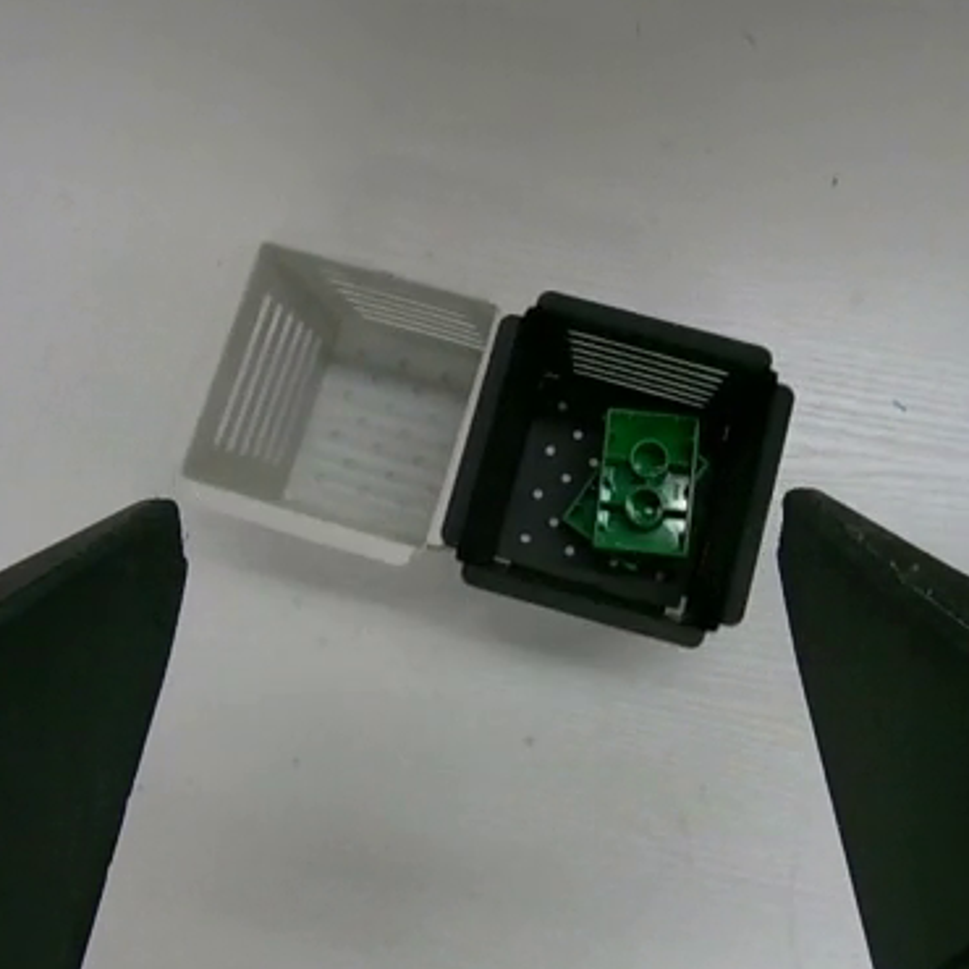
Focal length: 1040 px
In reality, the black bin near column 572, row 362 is 8.4 cm wide.
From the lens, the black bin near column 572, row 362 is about 35.1 cm away.
